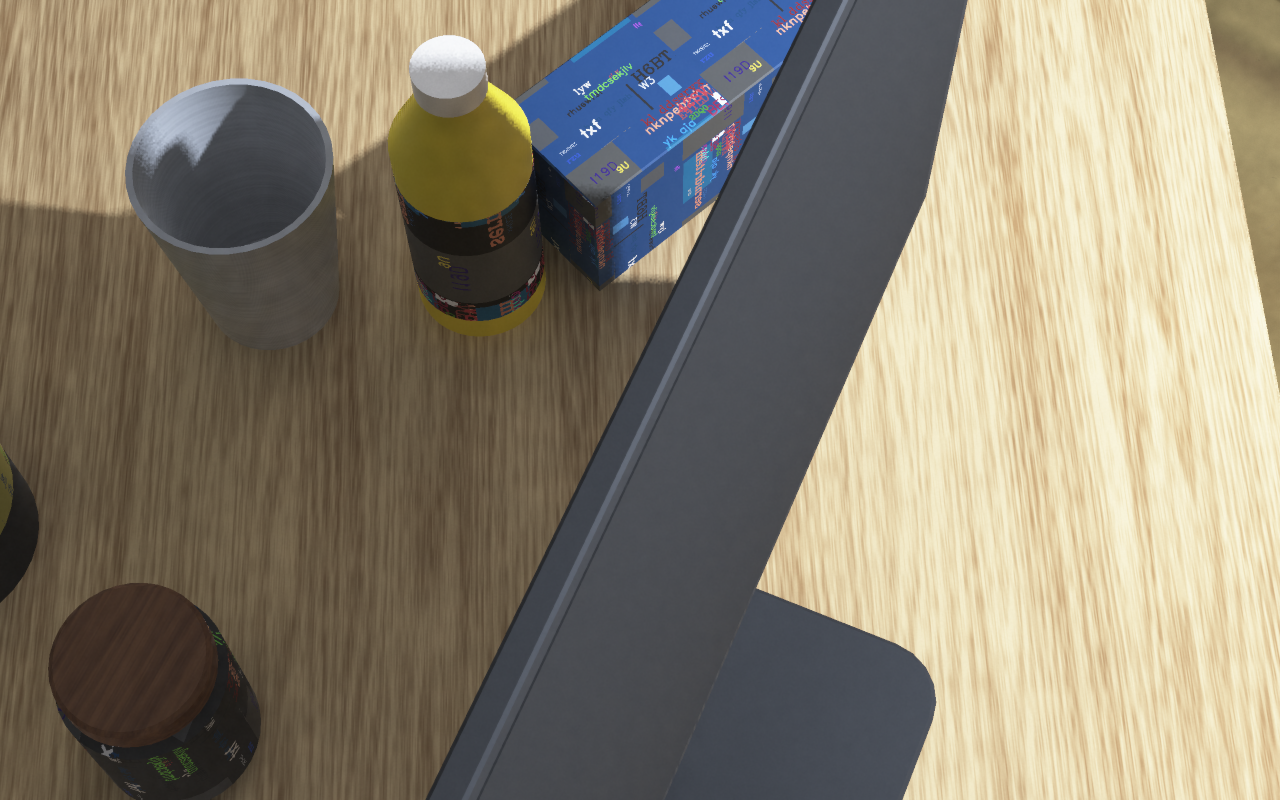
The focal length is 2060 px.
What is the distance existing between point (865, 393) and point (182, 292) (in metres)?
0.32

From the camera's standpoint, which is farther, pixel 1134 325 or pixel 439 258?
pixel 1134 325

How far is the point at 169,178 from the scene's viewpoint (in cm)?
89.3

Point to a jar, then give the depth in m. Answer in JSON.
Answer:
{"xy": [154, 693], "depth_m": 0.770}

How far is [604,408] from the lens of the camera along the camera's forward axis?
3.040ft

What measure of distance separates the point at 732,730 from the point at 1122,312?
272 millimetres

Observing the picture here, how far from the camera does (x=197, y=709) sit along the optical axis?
2.547 ft

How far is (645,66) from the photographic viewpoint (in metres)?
0.92

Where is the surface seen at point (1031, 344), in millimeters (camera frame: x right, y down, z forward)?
(178, -25, 938)

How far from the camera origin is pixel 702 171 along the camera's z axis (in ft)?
3.08

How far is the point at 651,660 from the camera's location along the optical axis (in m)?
0.59

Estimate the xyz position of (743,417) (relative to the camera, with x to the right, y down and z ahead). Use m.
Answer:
(0.030, 0.005, 0.592)

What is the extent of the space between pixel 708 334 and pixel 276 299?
44.2cm

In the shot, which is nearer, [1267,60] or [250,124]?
[250,124]

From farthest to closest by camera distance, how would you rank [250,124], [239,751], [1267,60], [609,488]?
1. [1267,60]
2. [250,124]
3. [239,751]
4. [609,488]

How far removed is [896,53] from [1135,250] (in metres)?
0.37

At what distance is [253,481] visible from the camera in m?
0.91

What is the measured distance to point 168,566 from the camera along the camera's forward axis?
0.90m
